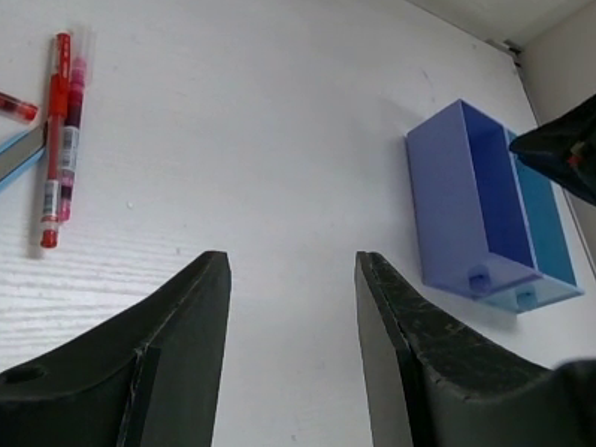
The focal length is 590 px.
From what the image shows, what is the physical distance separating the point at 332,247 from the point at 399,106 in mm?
220

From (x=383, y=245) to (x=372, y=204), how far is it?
3.9cm

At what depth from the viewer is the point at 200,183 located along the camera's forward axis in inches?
15.88

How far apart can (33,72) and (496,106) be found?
60.0 cm

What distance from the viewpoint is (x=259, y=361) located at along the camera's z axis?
0.379 meters

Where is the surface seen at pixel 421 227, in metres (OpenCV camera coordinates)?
(0.115, 0.004, 0.540)

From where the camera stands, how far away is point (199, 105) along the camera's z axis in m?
0.430

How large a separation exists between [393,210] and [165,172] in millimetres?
228

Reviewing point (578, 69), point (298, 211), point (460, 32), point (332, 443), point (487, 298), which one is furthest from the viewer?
point (578, 69)

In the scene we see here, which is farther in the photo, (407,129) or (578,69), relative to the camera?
(578,69)

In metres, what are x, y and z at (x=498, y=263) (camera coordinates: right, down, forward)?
(0.167, 0.033, 0.483)

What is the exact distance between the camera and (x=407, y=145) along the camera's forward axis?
0.588 m

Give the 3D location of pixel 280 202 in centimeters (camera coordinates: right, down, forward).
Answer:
(-1.3, -1.6, 44.4)

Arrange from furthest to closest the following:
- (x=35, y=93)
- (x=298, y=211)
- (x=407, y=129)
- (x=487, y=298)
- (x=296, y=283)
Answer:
1. (x=407, y=129)
2. (x=487, y=298)
3. (x=298, y=211)
4. (x=296, y=283)
5. (x=35, y=93)

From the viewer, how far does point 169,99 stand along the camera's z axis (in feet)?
1.357

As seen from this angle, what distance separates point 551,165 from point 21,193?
357 millimetres

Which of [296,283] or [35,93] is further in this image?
[296,283]

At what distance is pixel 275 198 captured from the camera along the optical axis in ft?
1.457

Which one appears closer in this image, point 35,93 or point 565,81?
point 35,93

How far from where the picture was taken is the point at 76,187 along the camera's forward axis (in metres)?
0.344

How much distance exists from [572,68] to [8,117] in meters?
0.814

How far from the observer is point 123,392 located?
0.071 m

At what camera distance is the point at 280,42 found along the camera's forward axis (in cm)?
52.0
